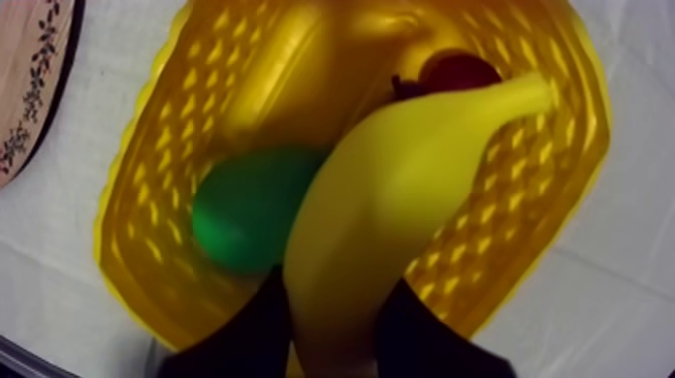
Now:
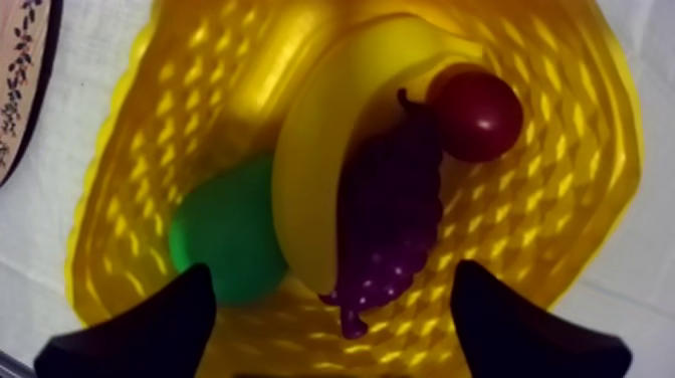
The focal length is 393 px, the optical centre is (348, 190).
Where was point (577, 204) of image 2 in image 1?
[556, 168]
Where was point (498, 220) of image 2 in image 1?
[487, 189]
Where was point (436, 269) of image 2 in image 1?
[432, 238]
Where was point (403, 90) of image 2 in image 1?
[396, 77]
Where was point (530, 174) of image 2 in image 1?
[514, 146]
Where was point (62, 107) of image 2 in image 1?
[83, 94]
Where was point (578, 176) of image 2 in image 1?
[556, 144]
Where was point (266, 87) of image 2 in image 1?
[274, 74]
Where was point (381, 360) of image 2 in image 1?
hidden
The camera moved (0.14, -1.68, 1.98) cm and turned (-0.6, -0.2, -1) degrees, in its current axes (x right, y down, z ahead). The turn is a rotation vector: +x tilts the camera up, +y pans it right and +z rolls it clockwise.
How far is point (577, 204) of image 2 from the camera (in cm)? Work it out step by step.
Same point in image 1: (556, 168)
Lens distortion: too large to triangulate
Estimated depth ≈ 15.1 cm
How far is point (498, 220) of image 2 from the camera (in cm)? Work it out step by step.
Same point in image 1: (487, 189)
Lens distortion: too large to triangulate
Estimated depth ≈ 18.8 cm
